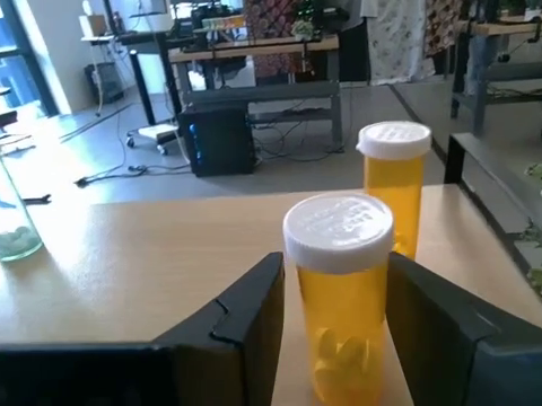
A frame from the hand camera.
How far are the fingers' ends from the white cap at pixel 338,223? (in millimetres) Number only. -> 22
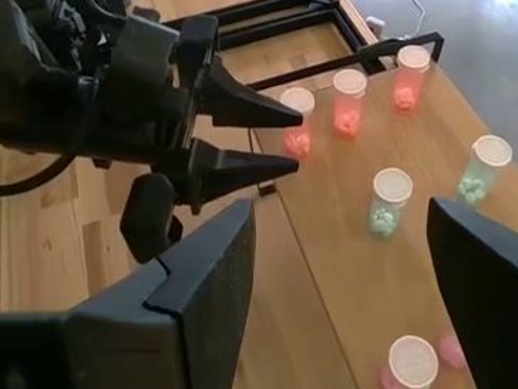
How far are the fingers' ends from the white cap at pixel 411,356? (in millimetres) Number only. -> 182
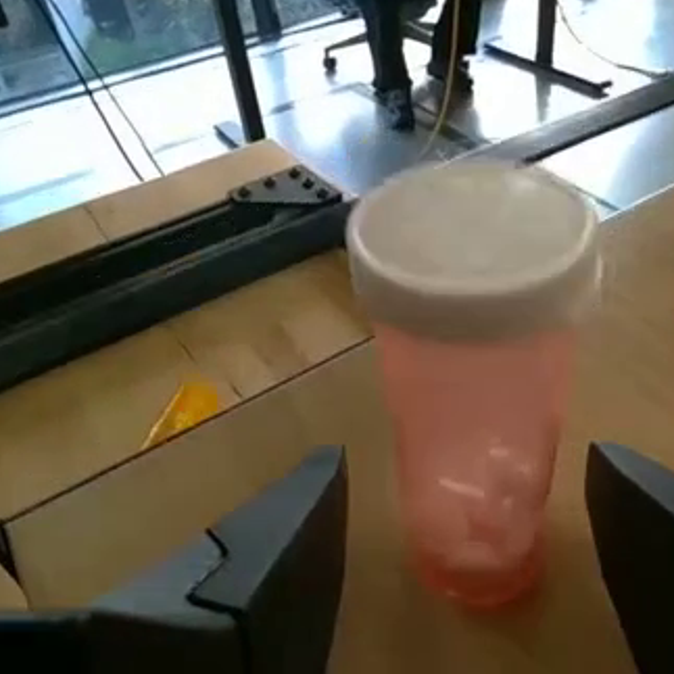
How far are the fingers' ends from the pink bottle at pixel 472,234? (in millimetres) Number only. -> 50
